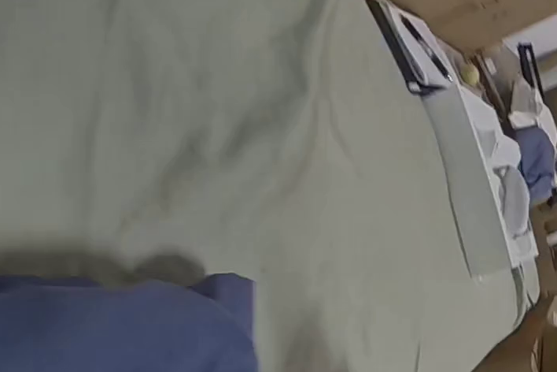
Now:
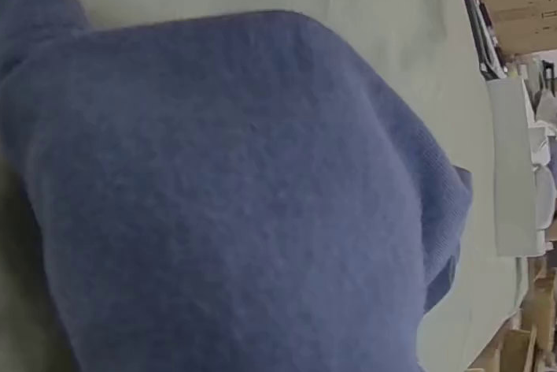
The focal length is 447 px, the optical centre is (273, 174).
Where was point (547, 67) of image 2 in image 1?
[524, 49]
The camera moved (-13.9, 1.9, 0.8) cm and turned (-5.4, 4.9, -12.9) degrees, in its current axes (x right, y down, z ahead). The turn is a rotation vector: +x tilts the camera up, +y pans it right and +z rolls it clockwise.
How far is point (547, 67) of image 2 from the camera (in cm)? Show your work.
Same point in image 1: (524, 49)
Lens distortion: too large to triangulate
Depth ≈ 139.4 cm
